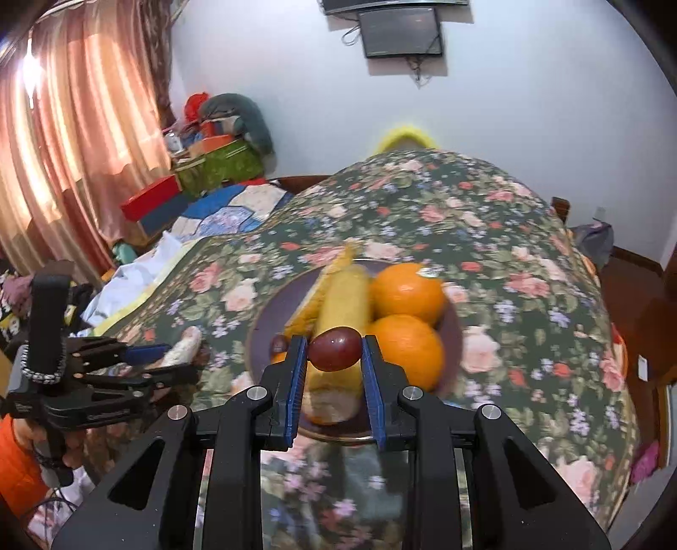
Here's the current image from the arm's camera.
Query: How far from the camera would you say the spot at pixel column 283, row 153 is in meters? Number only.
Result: 1.585
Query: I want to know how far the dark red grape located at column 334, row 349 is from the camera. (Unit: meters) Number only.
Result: 0.113
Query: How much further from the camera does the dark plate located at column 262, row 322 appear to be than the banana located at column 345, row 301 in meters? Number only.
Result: 0.077
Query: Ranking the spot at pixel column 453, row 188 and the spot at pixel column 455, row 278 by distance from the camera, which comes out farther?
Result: spot at pixel column 453, row 188
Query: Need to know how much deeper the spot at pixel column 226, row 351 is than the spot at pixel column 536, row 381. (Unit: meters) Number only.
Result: 0.079
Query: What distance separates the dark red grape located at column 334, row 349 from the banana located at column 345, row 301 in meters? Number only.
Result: 0.065
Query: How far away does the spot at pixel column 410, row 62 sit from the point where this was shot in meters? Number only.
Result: 0.914
